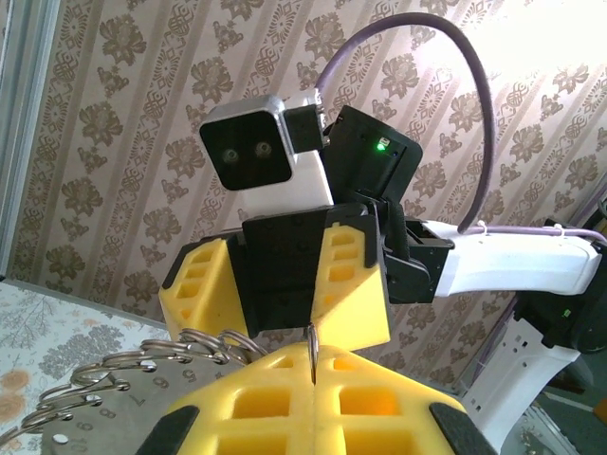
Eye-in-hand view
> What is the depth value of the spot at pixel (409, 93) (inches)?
24.9in
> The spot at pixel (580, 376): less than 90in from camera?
Yes
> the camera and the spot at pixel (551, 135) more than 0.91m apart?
No
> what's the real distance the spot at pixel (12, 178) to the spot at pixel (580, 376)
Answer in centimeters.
169.4cm
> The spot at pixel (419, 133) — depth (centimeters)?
65.8cm
